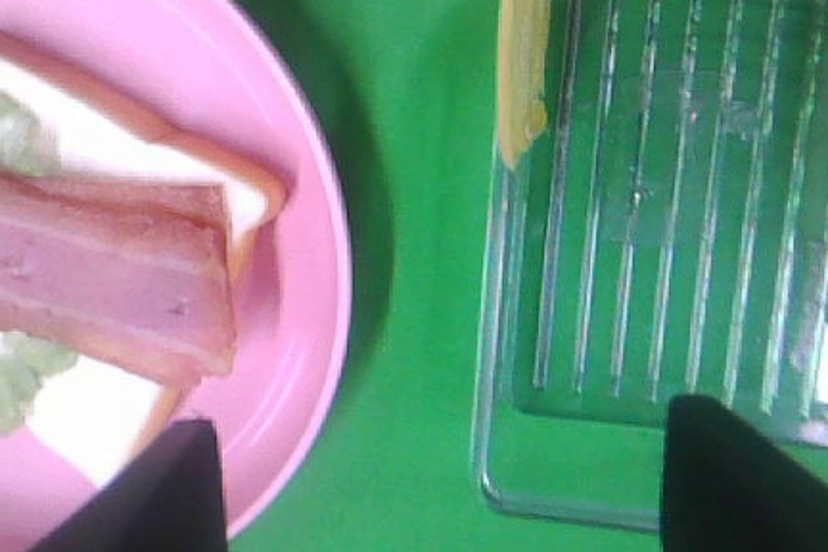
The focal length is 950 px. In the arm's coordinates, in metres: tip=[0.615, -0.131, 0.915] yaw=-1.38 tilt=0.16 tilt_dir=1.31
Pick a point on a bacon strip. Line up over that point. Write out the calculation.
Bacon strip: at (112, 276)
Going straight down, the gripper lands at: (497, 165)
Gap right in the image ≈ -0.106 m
Gap up in the image ≈ -0.029 m
Image right, in the arm's axes = (cos(yaw), sin(yaw)) = (cos(-1.38), sin(-1.38)) = (0.190, -0.982)
Image up, in the arm's axes = (-sin(yaw), cos(yaw)) = (0.982, 0.190)
Move = gap right × image right + gap up × image up = -0.106 × (0.190, -0.982) + (-0.029) × (0.982, 0.190) = (-0.049, 0.099) m
Goal = tip + move = (0.615, -0.131) + (-0.049, 0.099) = (0.566, -0.032) m
Distance to move = √((-0.049)² + 0.099²) = 0.110 m
Already lined up (within 0.02 m)? 0.110 ≥ 0.02, so no
